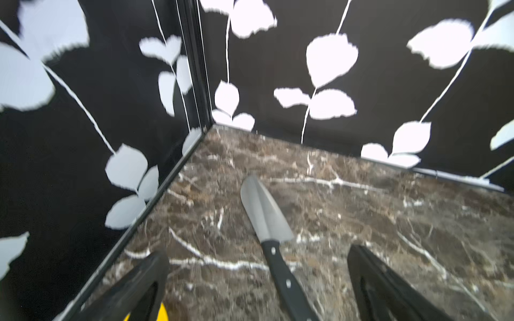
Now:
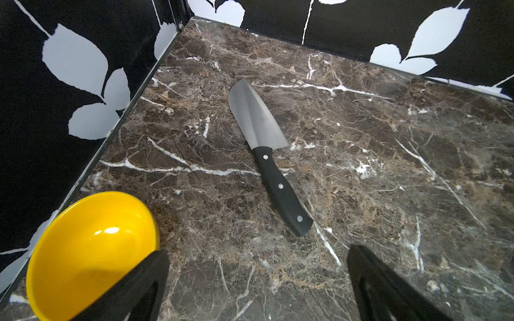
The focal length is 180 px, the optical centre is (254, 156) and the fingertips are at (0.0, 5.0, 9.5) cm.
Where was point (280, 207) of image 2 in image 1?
[289, 308]
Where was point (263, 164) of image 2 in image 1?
[271, 258]
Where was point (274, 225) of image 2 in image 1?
out of view
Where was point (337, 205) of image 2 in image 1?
[348, 306]
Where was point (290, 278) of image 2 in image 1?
out of view
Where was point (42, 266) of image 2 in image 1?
out of view
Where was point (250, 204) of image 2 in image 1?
[259, 303]
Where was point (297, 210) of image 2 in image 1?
[306, 313]
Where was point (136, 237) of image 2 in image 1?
out of view
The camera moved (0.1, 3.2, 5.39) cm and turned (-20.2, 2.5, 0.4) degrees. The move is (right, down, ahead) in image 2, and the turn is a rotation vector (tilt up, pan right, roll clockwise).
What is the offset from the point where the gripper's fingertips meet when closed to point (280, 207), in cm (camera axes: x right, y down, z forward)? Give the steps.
Match in image 1: (289, 308)
Lens distortion: small, but non-square pixels can throw off triangulation
Estimated depth: about 24.5 cm
Right of the camera: about 3.6 cm
Down from the camera: about 6.5 cm
Offset = (right, down, depth) - fingertips = (3.6, 6.5, 24.5) - (0.0, 5.0, 9.5) = (3.6, 1.5, 15.0) cm
Would the fingertips close on that exact spot? no
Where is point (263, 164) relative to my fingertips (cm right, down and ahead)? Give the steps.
Match in image 1: (271, 258)
Lens distortion: small, but non-square pixels can throw off triangulation
Estimated depth: about 26.8 cm
Right of the camera: about 1.3 cm
Down from the camera: about 1.0 cm
Offset = (right, down, depth) - fingertips = (1.3, 1.0, 26.8) - (0.0, 5.0, 9.5) = (1.3, -4.0, 17.3) cm
Would the fingertips close on that exact spot? no
